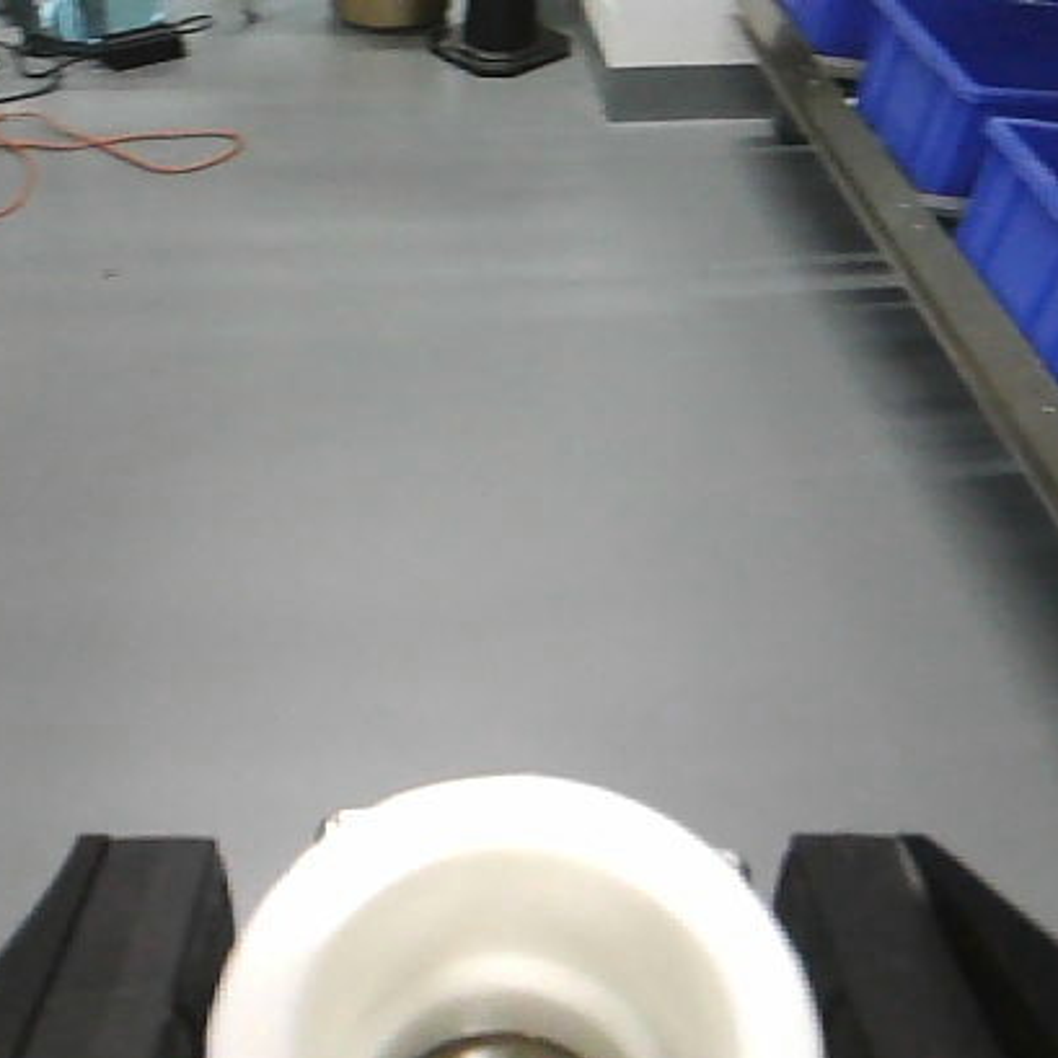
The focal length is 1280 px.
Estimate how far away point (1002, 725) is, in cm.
152.1
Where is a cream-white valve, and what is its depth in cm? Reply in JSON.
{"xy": [516, 1015], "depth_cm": 11.7}
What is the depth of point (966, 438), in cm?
189.1
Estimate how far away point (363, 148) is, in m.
2.463
